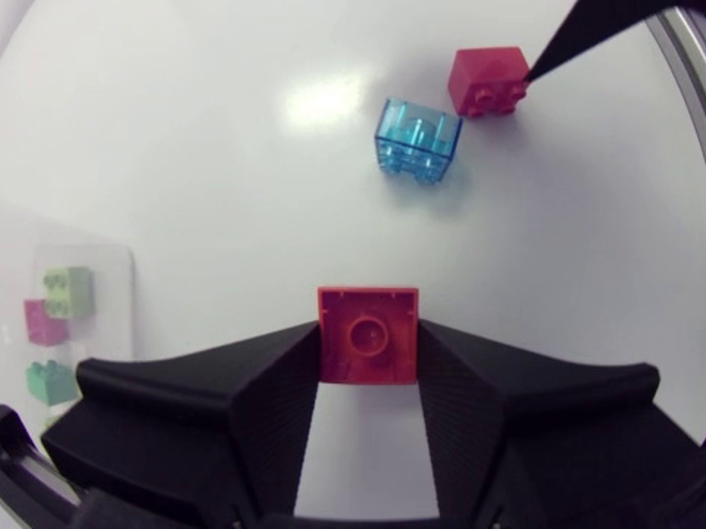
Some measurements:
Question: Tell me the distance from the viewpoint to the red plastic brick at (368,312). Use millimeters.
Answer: approx. 106 millimeters

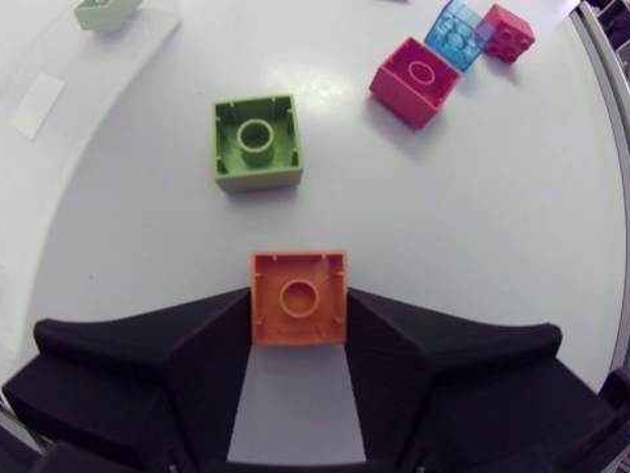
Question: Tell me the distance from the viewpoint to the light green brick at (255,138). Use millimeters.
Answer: approx. 109 millimeters

